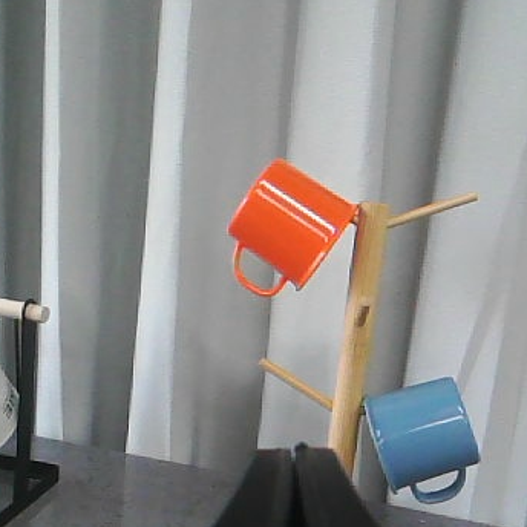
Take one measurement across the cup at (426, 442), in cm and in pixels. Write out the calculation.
True span ~ 6.8 cm
Edge pixels: (378, 457), (470, 429)
Span in pixels = sqrt((470 - 378)**2 + (457 - 429)**2) = 96 px
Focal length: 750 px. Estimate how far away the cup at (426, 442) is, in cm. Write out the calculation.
Depth = focal length * true span / span in pixels = 750 * 6.8 / 96 = 53.1 cm
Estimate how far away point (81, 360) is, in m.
0.784
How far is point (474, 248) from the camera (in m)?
0.651
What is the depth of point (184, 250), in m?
0.711
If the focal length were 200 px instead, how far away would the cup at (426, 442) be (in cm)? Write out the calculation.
Depth = focal length * true span / span in pixels = 200 * 6.8 / 96 = 14.2 cm
